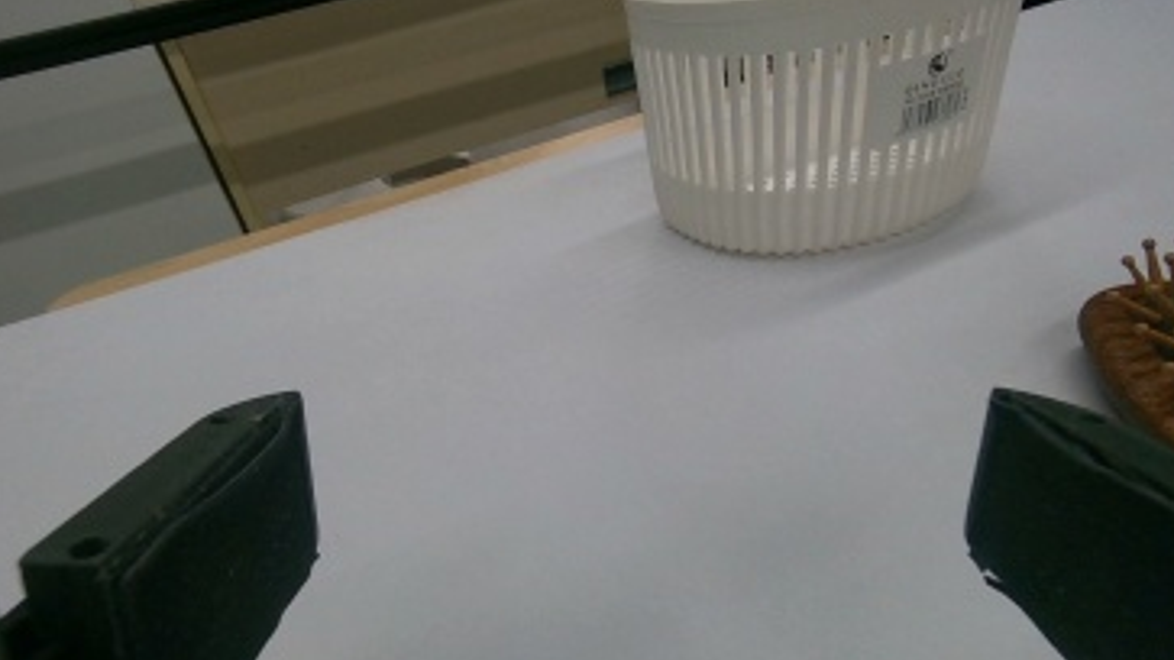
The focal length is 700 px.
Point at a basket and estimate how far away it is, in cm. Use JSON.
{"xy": [823, 98], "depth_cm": 24.8}
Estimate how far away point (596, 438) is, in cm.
22.3
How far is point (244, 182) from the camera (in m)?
1.34
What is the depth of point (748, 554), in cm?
17.7
